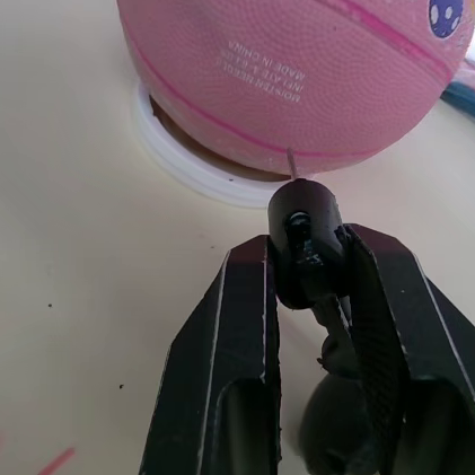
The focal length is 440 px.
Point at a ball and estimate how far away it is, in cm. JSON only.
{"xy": [315, 52], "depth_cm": 15.7}
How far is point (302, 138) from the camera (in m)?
0.184
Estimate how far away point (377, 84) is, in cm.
17.1
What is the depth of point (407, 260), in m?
0.077
